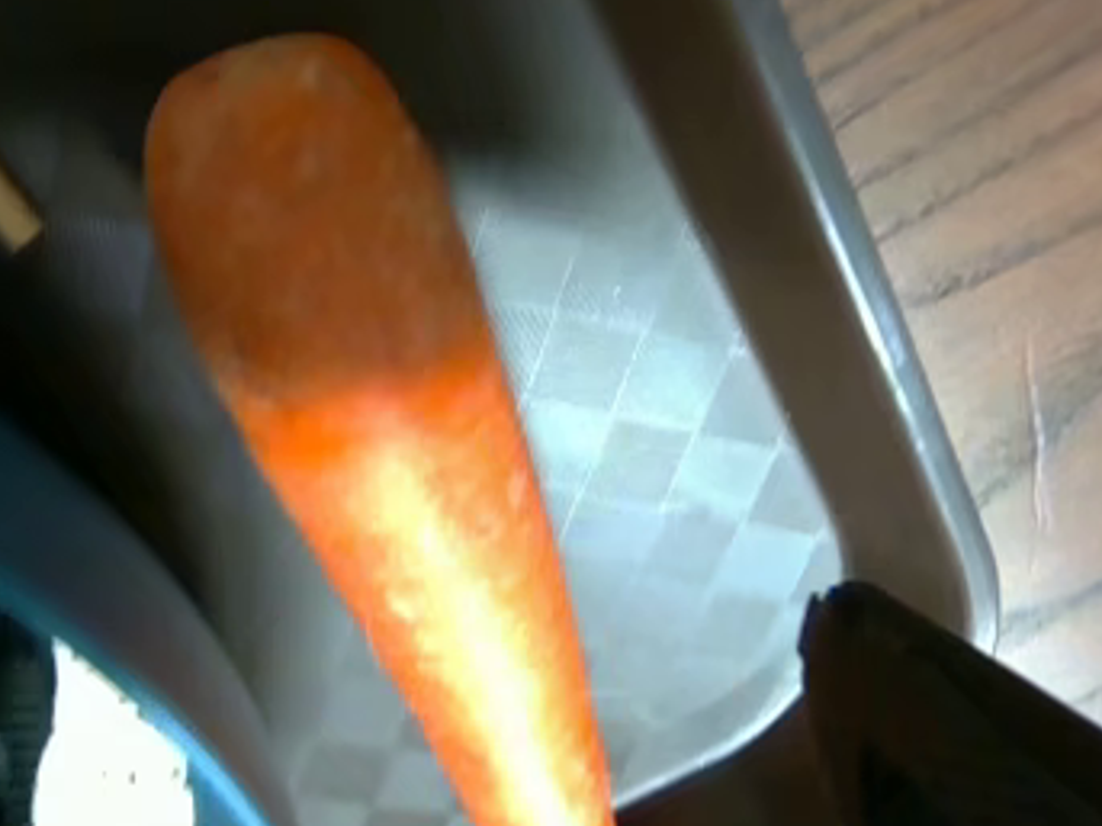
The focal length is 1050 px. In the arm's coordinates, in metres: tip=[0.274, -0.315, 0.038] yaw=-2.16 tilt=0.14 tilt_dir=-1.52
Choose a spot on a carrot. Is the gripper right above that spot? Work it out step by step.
Carrot: pixel (306, 233)
Going straight down, the gripper lands at: (403, 527)
Gap right in the picture ≈ -0.009 m
Gap up in the picture ≈ 0.034 m
Picture right, in the arm's axes = (cos(yaw), sin(yaw)) = (cos(-2.16), sin(-2.16)) = (-0.556, -0.831)
Picture up, in the arm's axes = (-sin(yaw), cos(yaw)) = (0.831, -0.556)
Move = gap right * picture right + gap up * picture up = -0.009 * (-0.556, -0.831) + 0.034 * (0.831, -0.556) = (0.033, -0.011) m
Target = tip + move = (0.274, -0.315) + (0.033, -0.011) = (0.307, -0.326) m
Length of the move = sqrt(0.033^2 + (-0.011)^2) = 0.035 m
Lined up (within 0.02 m)? 0.035 >= 0.02, so no
